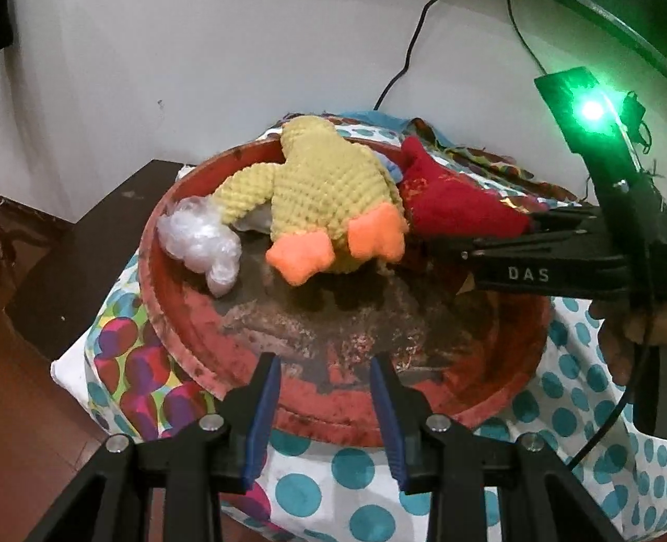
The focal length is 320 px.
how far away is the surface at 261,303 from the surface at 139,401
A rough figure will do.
roughly 11 cm
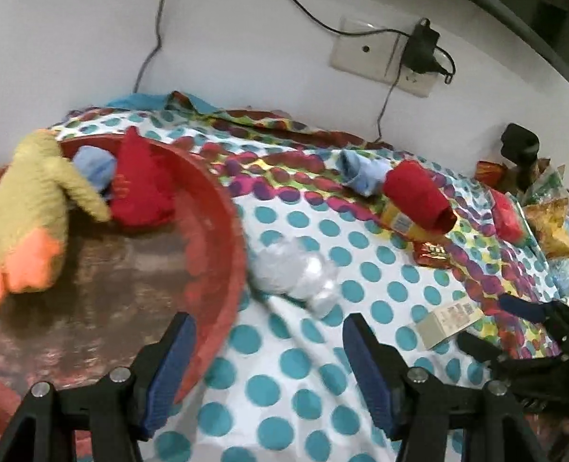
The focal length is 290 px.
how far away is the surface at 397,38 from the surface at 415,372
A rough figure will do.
roughly 45 cm
